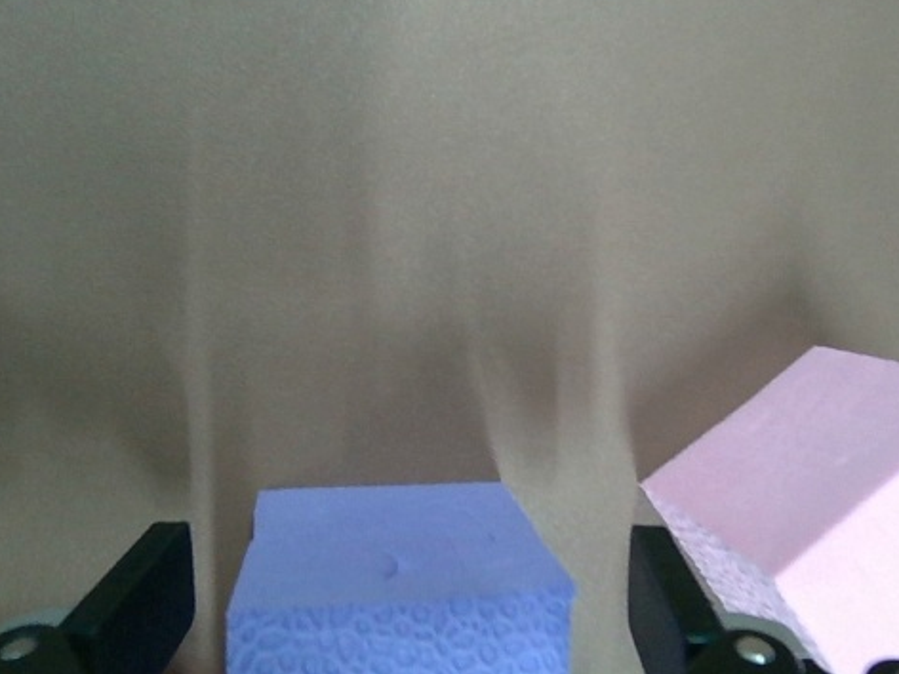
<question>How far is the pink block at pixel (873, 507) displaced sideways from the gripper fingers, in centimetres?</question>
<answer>right: 9 cm</answer>
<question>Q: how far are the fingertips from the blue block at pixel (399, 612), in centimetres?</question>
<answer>~5 cm</answer>
